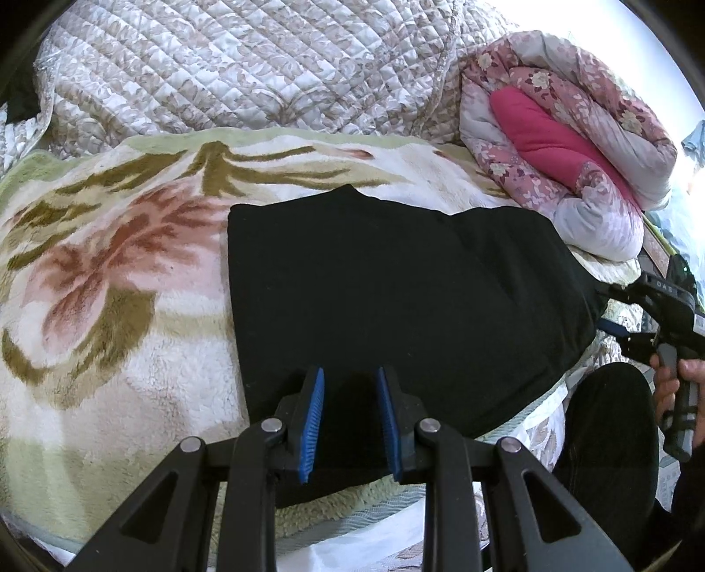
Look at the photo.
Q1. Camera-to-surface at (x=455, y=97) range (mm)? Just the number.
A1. 428

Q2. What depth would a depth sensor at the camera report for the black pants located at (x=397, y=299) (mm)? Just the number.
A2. 170

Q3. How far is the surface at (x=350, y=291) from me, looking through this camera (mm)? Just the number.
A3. 167

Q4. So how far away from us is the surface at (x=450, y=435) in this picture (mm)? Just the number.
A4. 70

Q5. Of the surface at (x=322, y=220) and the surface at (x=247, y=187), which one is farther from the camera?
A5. surface at (x=247, y=187)

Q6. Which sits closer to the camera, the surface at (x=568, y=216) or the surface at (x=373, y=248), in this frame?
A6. surface at (x=373, y=248)

